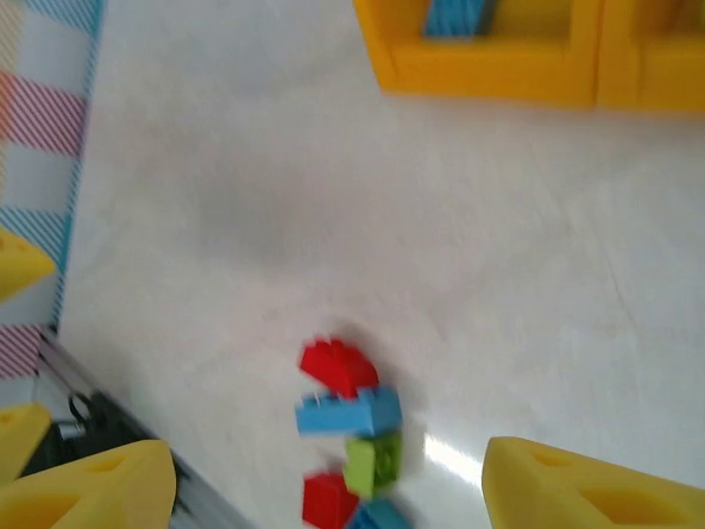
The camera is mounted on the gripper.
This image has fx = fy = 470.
### Printing this photo line by line beginning at the top, would the blue lego at pixel (373, 413) start printing earlier than the blue brick at pixel (452, 18)?
Options: no | yes
no

### From the wrist camera's view, on which side of the gripper, left or right, could another object sit without sharing the blue brick at pixel (452, 18)'s side?
Options: left | right
left

### Which direction in the camera image, right or left, would you advise sending the gripper so it ends up farther from the blue brick at pixel (452, 18)?
Options: right | left
left

